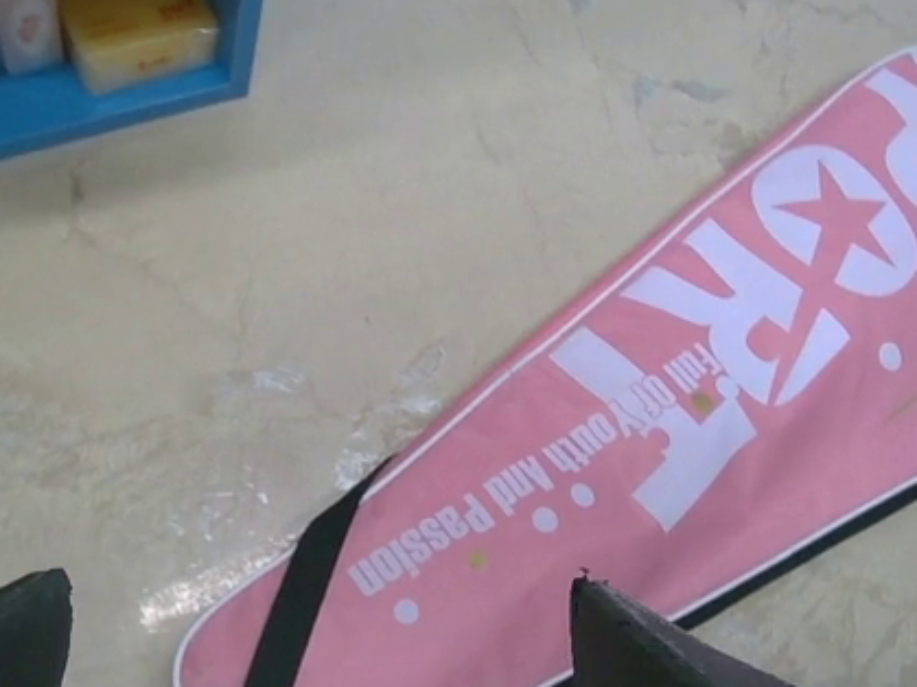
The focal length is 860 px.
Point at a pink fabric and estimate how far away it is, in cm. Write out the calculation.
Position in the image: (828, 333)
Endpoints: (571, 307), (730, 587)
Size in the image = √((730 - 571)² + (587 - 307)²) = 322 px
Physical size ≈ 15.8 cm
Depth = focal length · physical size / size in the image = 860 · 15.8 / 322 = 42.2 cm
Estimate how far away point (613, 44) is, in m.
0.520
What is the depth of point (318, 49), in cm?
46.6
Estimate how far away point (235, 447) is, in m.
0.389
